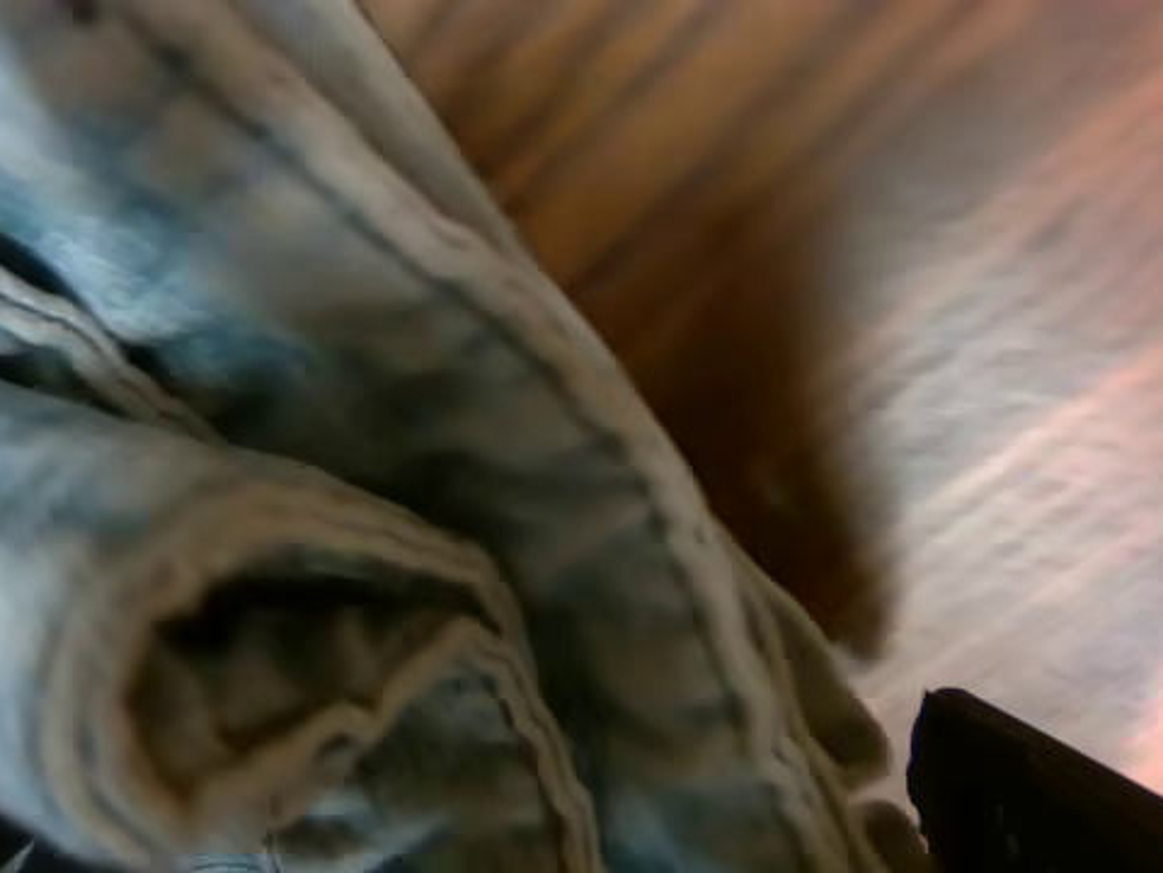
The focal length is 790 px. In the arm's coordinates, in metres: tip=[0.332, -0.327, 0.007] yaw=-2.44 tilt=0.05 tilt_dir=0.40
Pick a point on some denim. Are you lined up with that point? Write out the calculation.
Denim: pixel (163, 258)
Spot straight below the gripper: (532, 717)
Offset right in the image ≈ -0.033 m
Offset up in the image ≈ 0.055 m
Image right, in the arm's axes = (cos(yaw), sin(yaw)) = (cos(-2.44), sin(-2.44)) = (-0.764, -0.645)
Image up, in the arm's axes = (-sin(yaw), cos(yaw)) = (0.645, -0.764)
Move = offset right * image right + offset up * image up = -0.033 * (-0.764, -0.645) + 0.055 * (0.645, -0.764) = (0.061, -0.021) m
Target = tip + move = (0.332, -0.327) + (0.061, -0.021) = (0.393, -0.348) m
Length of the move = sqrt(0.061^2 + (-0.021)^2) = 0.065 m
Lined up (within 0.02 m)? 0.065 >= 0.02, so no
